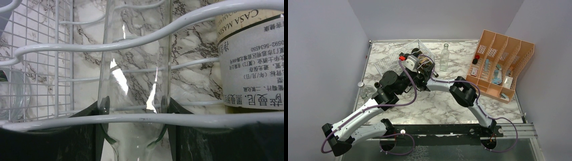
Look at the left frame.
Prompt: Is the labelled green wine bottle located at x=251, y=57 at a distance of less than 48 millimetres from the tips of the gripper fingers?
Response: no

